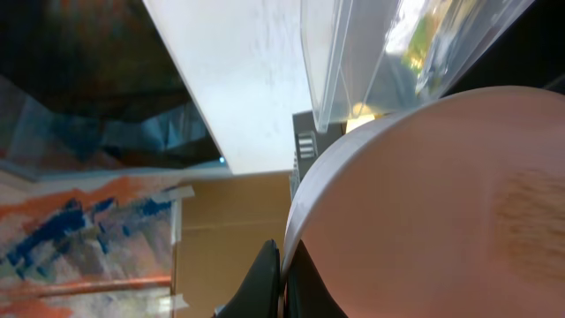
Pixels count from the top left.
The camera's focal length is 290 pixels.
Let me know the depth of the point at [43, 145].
It's 105.5cm away.
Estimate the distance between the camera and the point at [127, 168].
Estimated at 119.5cm.
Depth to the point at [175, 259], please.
110.5cm.
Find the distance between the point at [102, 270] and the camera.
About 108.9cm from the camera.
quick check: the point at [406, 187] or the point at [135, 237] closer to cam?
Pretty sure it's the point at [406, 187].
